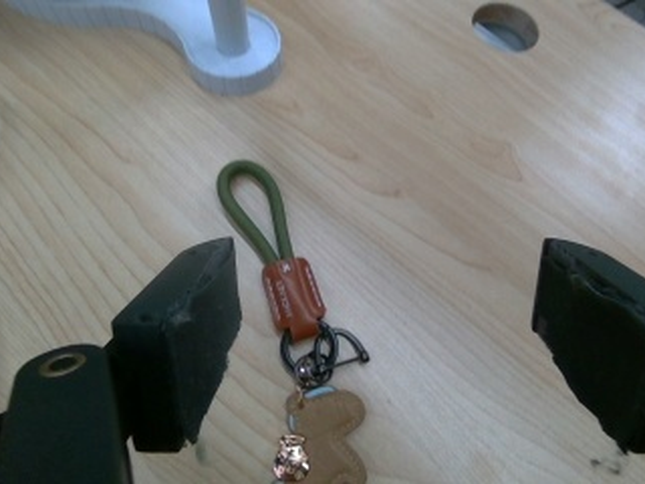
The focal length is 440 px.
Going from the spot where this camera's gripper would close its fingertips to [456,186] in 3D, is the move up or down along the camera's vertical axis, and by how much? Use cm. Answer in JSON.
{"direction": "up", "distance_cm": 3.9}

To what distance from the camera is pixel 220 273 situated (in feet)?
0.29

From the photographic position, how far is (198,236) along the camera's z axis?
0.23 meters

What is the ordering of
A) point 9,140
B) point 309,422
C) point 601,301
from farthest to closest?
point 9,140 > point 309,422 > point 601,301

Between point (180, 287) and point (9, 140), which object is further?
point (9, 140)

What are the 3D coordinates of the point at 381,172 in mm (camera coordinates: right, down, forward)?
(35, -40, 253)

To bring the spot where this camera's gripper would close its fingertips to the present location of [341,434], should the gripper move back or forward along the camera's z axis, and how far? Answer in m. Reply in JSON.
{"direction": "forward", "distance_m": 0.083}

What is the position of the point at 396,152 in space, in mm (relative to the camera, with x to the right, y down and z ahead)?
(44, -54, 259)

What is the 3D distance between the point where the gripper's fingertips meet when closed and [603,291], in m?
0.05

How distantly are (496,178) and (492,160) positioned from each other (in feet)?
0.04

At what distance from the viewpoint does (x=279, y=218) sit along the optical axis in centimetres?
23.4

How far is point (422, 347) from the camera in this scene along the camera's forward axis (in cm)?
21.5

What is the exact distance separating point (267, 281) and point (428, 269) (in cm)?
8.5

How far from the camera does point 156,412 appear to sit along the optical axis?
71 millimetres

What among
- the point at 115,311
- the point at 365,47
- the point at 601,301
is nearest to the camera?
the point at 601,301

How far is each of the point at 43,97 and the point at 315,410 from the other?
0.23 metres

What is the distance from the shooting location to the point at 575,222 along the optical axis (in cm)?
24.6

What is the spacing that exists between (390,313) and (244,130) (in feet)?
0.45

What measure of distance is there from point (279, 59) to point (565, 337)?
241 millimetres

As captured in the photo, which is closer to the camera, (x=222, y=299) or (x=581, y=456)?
(x=222, y=299)

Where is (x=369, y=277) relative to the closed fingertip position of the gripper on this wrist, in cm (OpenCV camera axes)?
(0.9, 1.2, 11.7)

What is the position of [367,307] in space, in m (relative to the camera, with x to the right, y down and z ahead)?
(0.023, 0.033, 0.222)

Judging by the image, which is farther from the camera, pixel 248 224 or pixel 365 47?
pixel 365 47

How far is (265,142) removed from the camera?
258 millimetres

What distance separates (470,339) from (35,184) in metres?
0.24

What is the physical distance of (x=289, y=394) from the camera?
205mm

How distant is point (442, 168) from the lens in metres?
0.26
